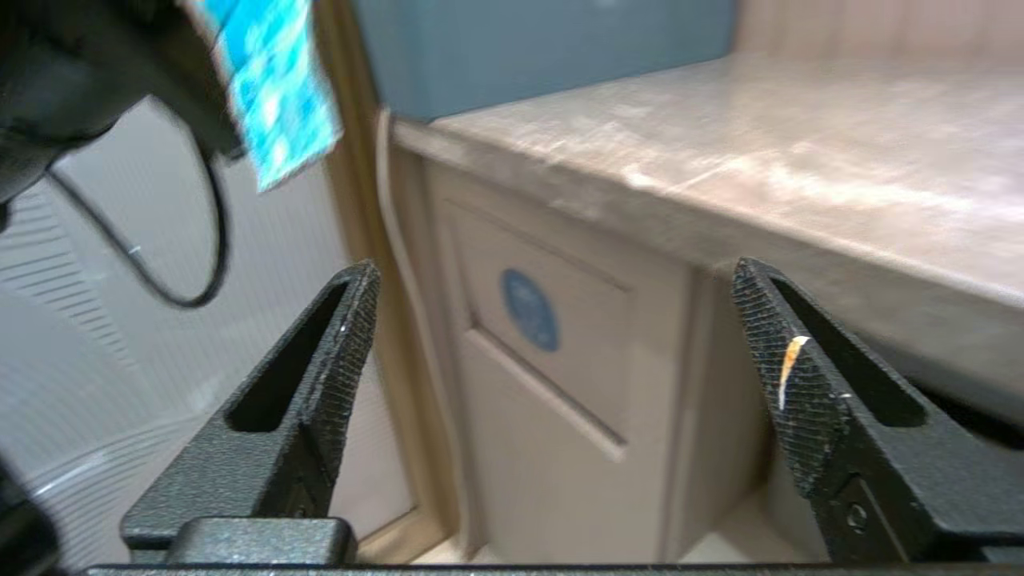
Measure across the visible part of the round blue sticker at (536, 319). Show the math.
Actual size ~ 10.8 cm
Endpoints: (504, 270), (556, 349)
Size in pixels = sqrt((556 - 504)**2 + (349 - 270)**2) = 95 px
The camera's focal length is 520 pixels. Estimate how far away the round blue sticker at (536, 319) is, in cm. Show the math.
Depth = focal length * actual size / size in pixels = 520 * 10.8 / 95 = 59.1 cm
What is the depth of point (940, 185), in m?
0.282
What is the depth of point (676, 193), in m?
0.305
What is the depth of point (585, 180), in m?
0.362
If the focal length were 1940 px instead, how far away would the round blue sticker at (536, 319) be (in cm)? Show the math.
Depth = focal length * actual size / size in pixels = 1940 * 10.8 / 95 = 220.5 cm
